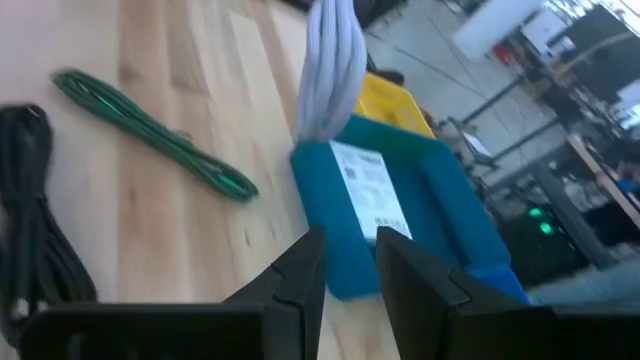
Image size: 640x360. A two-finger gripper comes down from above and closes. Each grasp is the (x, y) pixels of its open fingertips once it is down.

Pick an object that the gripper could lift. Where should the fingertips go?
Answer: [[144, 156], [174, 129]]

